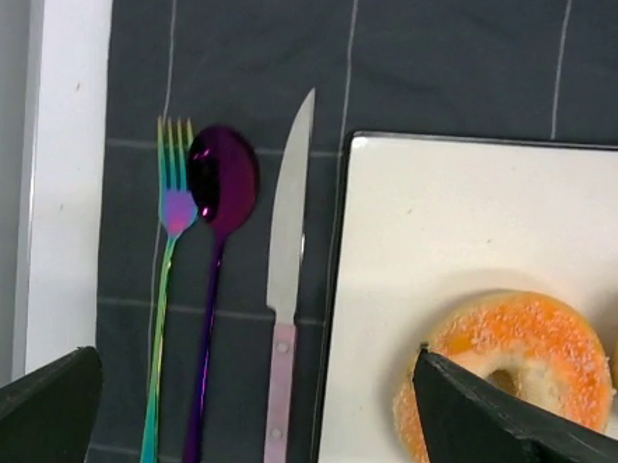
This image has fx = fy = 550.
Q: How far must the end effector move forward until its tips are level with the fork located at 178,210? Tell me briefly.
A: Roughly 0.147 m.
Q: side-to-side offset of the placemat located at 590,49 from fingertips
Answer in a sentence.
A: That's 0.148 m to the right.
Q: How should I move, left or right, to get my gripper in line with the white plate located at 450,220? Tell me briefly.
A: right
Q: The fork located at 178,210, left of the hand or right of it? Answer in a sentence.
A: For the fork located at 178,210, it's left.
Q: how far do the fingers have to go forward to get to the placemat located at 590,49
Tell me briefly.
A: 0.159 m.
